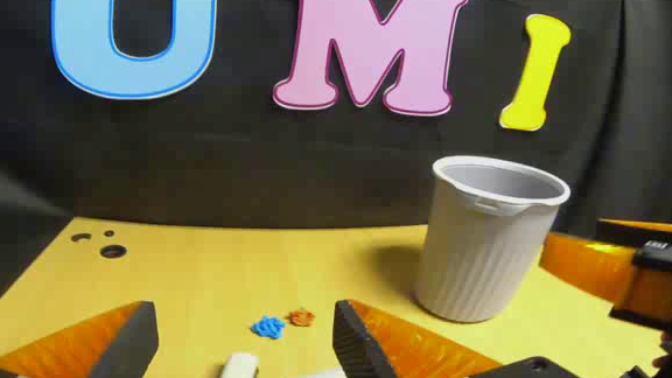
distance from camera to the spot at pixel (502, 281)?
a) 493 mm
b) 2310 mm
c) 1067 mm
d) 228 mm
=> a
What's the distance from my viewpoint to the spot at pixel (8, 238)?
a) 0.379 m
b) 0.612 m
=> b
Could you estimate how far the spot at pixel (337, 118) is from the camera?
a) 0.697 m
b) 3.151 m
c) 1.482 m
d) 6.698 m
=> a
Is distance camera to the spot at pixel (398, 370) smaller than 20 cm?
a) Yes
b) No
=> a
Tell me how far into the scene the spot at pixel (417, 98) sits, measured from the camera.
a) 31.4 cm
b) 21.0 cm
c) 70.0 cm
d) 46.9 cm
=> c
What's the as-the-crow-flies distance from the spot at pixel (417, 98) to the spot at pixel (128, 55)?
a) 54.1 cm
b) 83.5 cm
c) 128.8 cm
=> a
